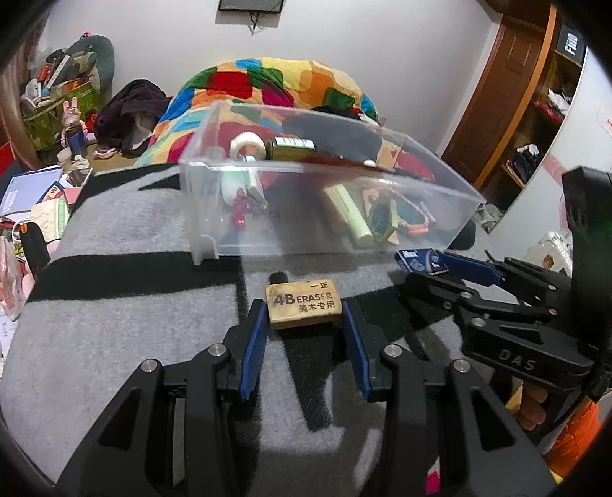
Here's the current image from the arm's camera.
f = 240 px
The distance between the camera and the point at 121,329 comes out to 0.100 metres.
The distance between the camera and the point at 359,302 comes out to 0.156 metres.
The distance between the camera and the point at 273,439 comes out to 0.084 metres.
